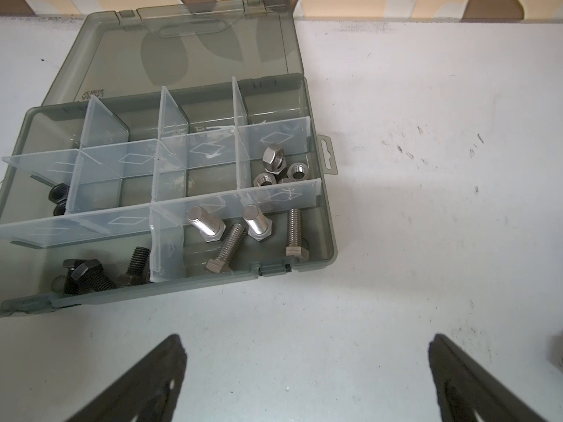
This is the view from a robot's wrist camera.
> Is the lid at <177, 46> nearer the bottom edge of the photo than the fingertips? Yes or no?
No.
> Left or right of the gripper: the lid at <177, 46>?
Left, as far as I can tell.
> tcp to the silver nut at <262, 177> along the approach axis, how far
Roughly 0.194 m.
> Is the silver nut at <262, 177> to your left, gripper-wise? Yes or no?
yes
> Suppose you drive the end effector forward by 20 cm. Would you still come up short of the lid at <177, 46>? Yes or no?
yes
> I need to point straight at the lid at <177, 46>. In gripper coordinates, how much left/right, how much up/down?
Move 0.192 m to the left and 0.128 m up.
